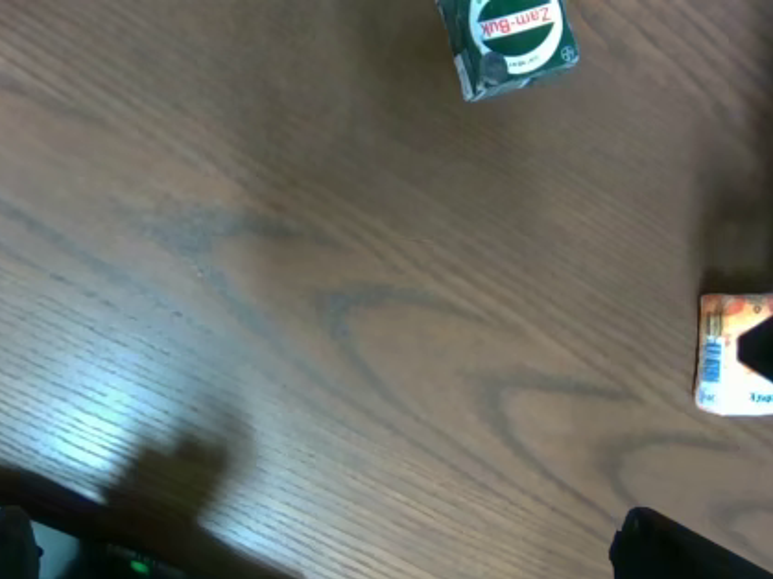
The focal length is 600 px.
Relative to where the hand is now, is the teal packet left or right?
right
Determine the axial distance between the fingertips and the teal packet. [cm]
28.8
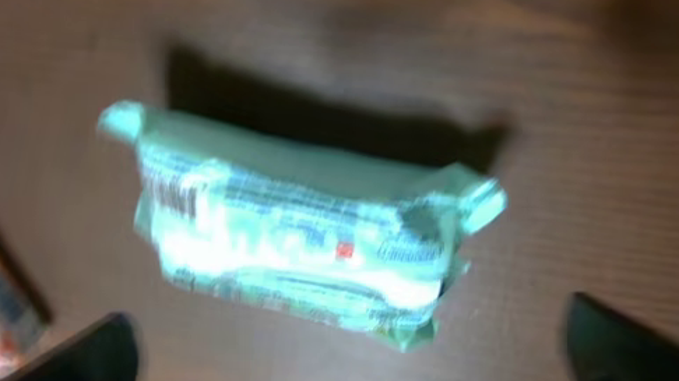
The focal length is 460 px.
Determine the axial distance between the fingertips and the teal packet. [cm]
4.7
